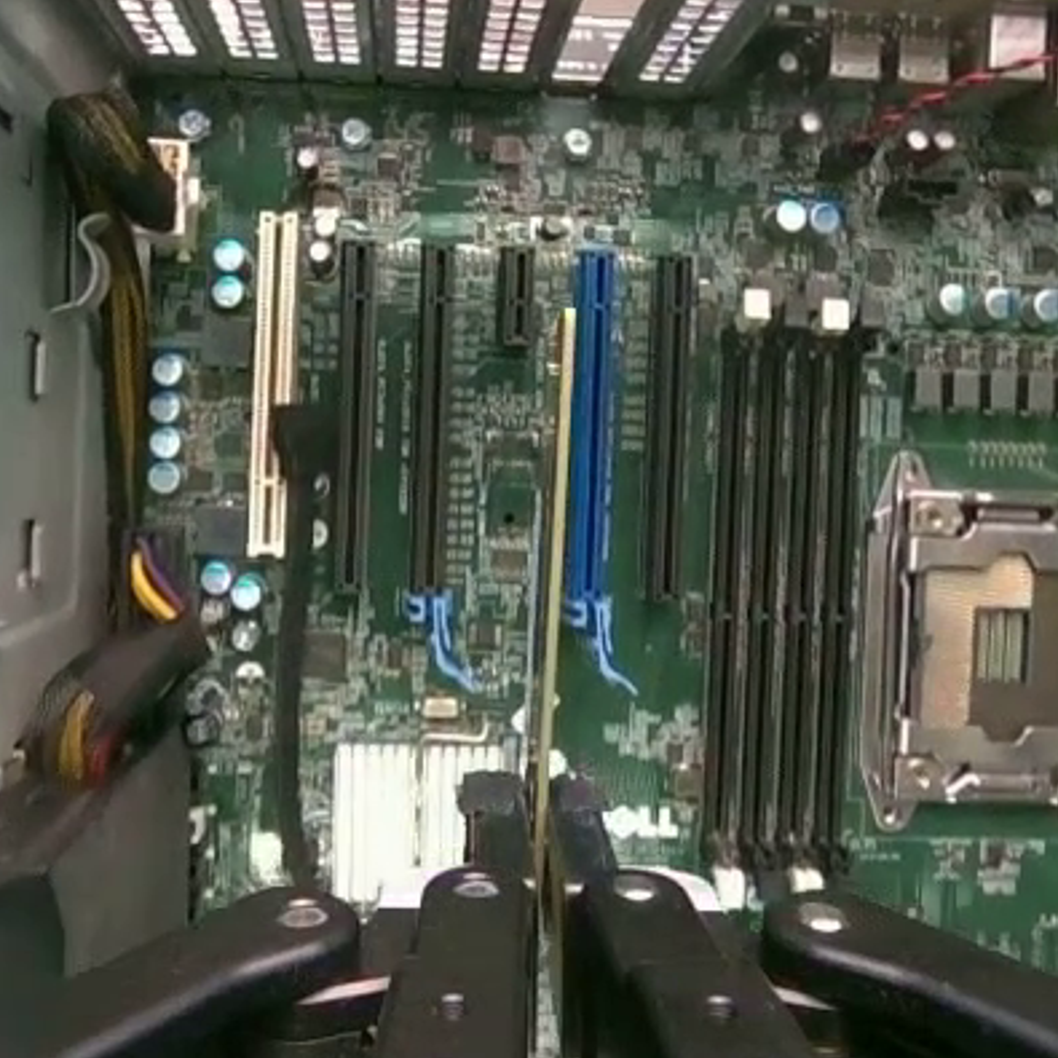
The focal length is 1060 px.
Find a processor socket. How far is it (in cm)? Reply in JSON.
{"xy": [995, 593], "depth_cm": 28.4}
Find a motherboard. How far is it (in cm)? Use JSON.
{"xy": [882, 416], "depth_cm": 28.5}
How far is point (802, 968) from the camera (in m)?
0.095
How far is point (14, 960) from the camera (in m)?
0.155
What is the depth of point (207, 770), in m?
0.277
